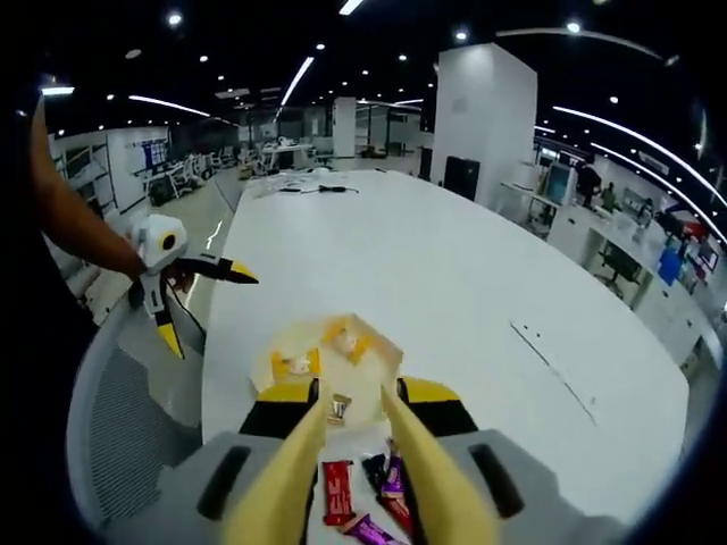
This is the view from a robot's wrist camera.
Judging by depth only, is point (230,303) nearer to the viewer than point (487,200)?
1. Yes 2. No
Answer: 1.
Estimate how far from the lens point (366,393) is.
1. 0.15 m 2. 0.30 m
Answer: 2.
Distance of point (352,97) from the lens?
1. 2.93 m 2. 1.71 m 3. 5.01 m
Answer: 3.
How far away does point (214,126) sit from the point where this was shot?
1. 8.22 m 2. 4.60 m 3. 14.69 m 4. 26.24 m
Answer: 2.
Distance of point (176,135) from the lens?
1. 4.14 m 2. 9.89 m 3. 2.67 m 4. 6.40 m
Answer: 1.
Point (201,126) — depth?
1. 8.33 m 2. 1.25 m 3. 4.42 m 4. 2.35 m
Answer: 3.
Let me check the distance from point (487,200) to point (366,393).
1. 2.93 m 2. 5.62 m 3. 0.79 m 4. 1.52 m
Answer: 1.
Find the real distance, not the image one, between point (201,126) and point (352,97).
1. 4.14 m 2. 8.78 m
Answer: 1.
